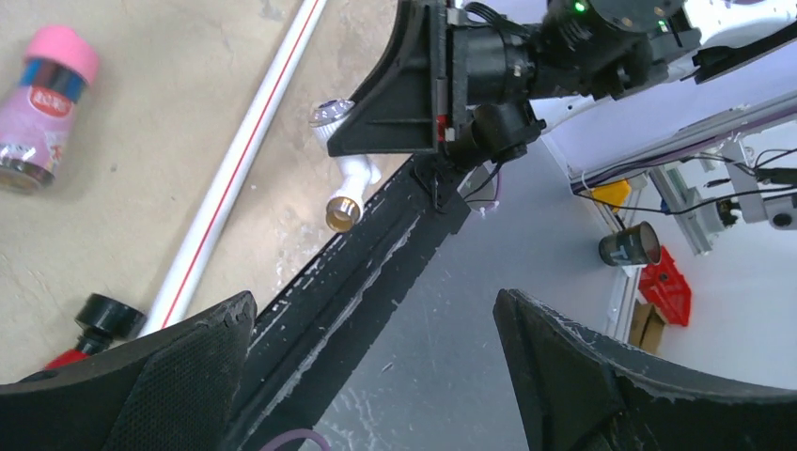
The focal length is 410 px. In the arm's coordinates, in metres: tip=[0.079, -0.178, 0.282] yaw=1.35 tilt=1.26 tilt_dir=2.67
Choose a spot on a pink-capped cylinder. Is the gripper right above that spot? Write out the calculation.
Pink-capped cylinder: at (62, 61)
Going straight down, the gripper lands at: (201, 340)
Offset right in the image ≈ -0.139 m
Offset up in the image ≈ 0.192 m
Image right, in the arm's axes = (cos(yaw), sin(yaw)) = (cos(1.35), sin(1.35)) = (0.219, 0.976)
Image up, in the arm's axes = (-sin(yaw), cos(yaw)) = (-0.976, 0.219)
Move = offset right · image right + offset up · image up = -0.139 · (0.219, 0.976) + 0.192 · (-0.976, 0.219) = (-0.218, -0.094) m
Target = tip + move = (0.079, -0.178) + (-0.218, -0.094) = (-0.139, -0.272) m
Distance to move = √((-0.218)² + (-0.094)²) = 0.237 m
Lined up (within 0.02 m)? 0.237 ≥ 0.02, so no
